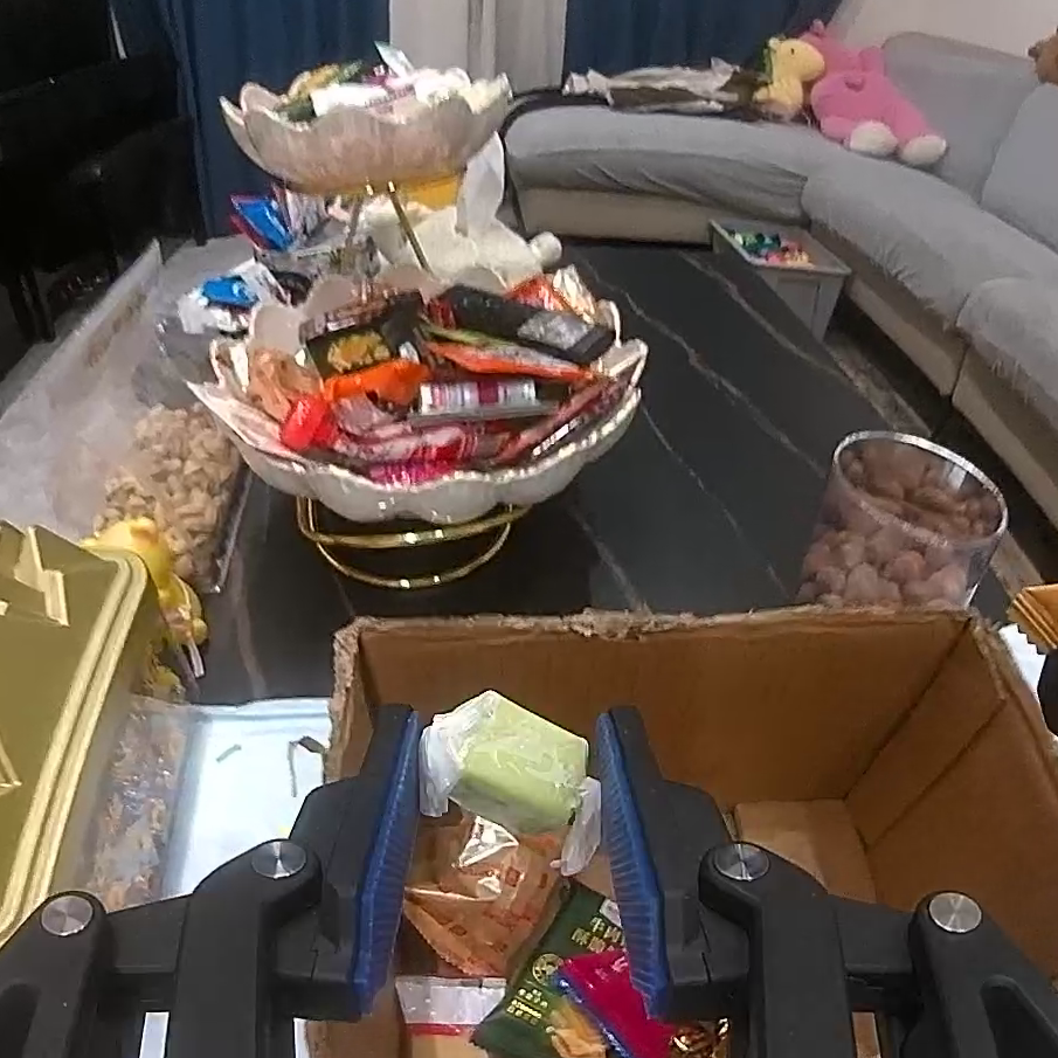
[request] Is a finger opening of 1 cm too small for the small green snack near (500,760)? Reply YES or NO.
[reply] YES
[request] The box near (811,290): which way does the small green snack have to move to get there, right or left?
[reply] right
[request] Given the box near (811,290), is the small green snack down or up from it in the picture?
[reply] down
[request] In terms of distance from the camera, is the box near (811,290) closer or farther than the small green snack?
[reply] farther
